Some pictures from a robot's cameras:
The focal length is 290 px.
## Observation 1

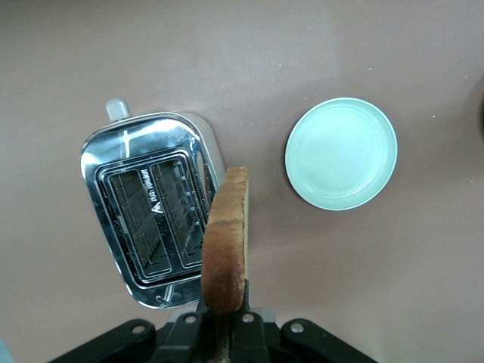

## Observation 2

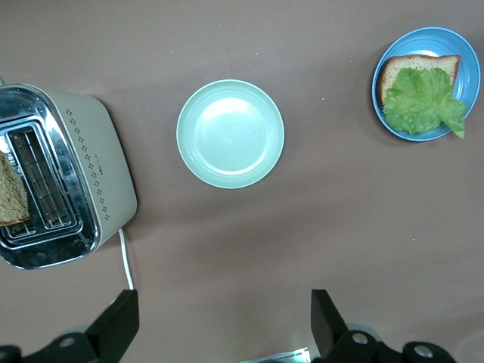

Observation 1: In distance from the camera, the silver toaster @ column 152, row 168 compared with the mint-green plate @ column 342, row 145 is closer.
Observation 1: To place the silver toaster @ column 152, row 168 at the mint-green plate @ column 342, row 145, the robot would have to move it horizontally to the right in the image.
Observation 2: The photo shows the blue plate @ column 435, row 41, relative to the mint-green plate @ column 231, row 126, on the right.
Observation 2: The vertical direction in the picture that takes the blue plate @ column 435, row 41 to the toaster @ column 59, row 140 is down.
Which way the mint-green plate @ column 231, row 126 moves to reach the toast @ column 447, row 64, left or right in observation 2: right.
